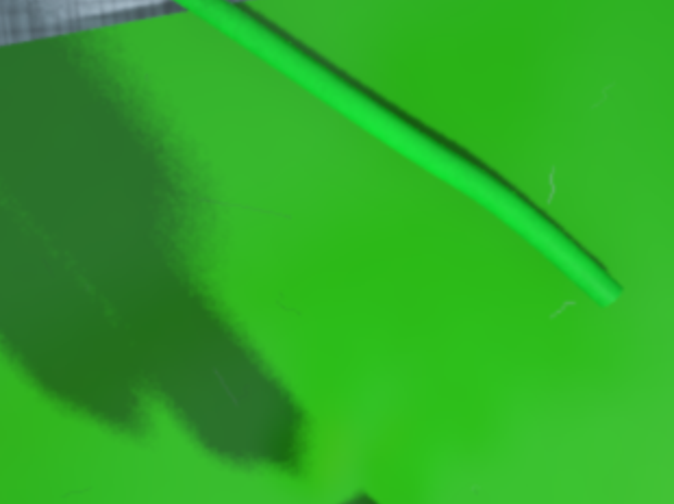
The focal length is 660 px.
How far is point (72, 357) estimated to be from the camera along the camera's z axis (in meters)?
0.14

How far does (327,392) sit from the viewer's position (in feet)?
0.42

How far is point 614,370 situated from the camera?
0.12m

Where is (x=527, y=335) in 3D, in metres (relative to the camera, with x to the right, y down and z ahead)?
(0.033, 0.015, 0.120)

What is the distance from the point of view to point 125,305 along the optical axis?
131 millimetres

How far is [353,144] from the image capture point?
0.12m

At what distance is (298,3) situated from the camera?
0.11m

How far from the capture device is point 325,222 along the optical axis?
0.12 metres

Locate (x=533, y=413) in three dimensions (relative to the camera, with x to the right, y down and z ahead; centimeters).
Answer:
(3.6, 3.0, 12.3)

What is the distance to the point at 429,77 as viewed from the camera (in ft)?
0.37

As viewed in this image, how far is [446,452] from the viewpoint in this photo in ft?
0.42
